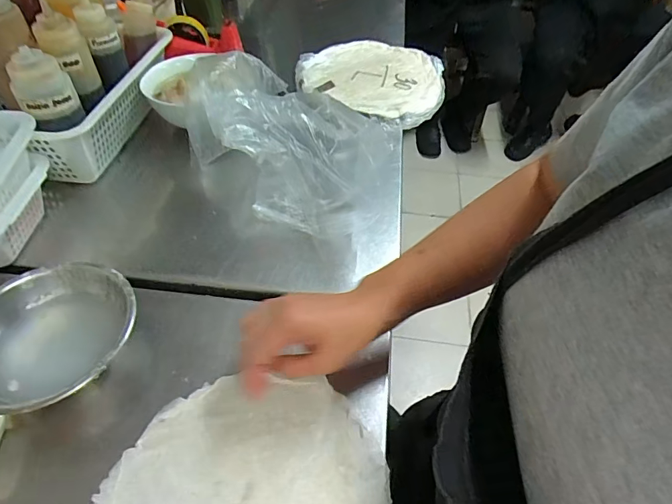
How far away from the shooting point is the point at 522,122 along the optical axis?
2061 mm

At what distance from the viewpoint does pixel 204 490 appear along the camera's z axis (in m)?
0.355

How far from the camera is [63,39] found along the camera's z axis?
55.3 cm

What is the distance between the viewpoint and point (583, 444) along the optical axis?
0.579 feet

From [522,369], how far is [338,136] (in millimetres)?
399

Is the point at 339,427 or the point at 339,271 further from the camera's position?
the point at 339,271

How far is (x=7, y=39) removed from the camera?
1.693 feet

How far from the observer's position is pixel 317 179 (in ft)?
1.867

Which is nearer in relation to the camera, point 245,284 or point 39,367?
point 39,367

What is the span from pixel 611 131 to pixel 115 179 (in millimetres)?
636

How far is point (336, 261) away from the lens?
54.1 centimetres

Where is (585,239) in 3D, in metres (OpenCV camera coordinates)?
(0.125, -0.006, 0.214)

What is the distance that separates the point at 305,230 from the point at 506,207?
24.8 centimetres

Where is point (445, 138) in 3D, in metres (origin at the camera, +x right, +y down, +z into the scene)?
(0.538, -0.556, 2.097)

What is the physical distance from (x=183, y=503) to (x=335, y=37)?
1.541 metres

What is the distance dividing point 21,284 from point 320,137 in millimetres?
370

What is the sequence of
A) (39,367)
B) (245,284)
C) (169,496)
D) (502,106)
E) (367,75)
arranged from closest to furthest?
(169,496), (39,367), (245,284), (367,75), (502,106)

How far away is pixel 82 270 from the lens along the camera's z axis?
447 millimetres

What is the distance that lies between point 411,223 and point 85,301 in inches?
58.21

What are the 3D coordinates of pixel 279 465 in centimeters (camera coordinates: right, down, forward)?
(-4.9, 18.4, 37.1)

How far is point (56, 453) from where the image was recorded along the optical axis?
0.386 metres

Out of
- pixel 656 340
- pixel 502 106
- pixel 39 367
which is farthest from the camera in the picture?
pixel 502 106

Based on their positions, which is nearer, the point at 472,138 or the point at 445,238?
the point at 445,238
